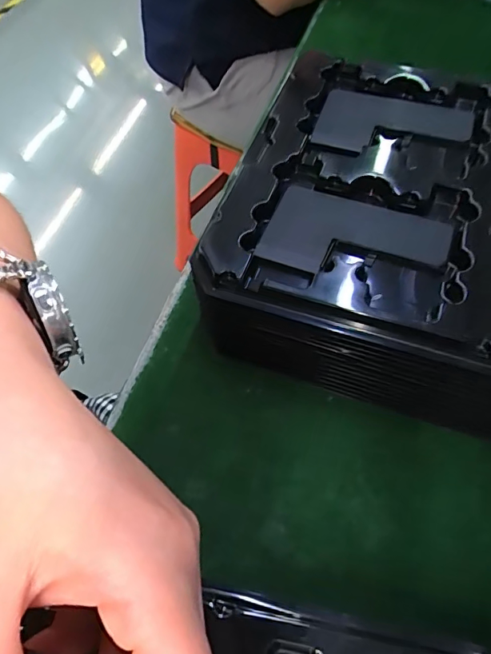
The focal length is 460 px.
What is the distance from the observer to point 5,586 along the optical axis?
10.5 centimetres

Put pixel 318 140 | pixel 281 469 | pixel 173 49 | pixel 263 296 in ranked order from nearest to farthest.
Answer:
pixel 263 296
pixel 281 469
pixel 318 140
pixel 173 49

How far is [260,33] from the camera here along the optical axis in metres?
0.66

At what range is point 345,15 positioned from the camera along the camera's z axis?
0.53m

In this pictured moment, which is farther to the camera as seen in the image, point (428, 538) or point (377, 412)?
point (377, 412)

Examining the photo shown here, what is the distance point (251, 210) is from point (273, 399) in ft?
0.37

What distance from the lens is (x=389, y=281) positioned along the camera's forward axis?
24.0cm

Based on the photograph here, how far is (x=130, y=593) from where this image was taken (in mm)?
108

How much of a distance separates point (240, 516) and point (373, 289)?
0.453 ft

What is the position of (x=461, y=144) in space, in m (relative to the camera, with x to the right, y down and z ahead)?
(0.134, -0.113, 0.286)

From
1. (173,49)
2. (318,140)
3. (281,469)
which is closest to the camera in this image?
(281,469)

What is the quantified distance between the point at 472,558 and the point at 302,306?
0.497ft

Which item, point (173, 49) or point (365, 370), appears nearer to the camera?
point (365, 370)

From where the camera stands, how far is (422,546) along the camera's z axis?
0.768ft

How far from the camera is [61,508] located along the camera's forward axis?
0.11m

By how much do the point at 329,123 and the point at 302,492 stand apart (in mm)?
226

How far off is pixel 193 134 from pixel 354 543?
32.84 inches

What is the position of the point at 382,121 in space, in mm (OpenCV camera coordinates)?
(88, -132, 296)

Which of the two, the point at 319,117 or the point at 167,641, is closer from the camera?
the point at 167,641

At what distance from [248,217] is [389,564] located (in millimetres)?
192

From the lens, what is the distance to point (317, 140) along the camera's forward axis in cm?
29.1

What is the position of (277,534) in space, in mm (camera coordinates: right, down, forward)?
(17, 108, 241)

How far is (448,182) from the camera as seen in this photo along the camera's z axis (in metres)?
0.26
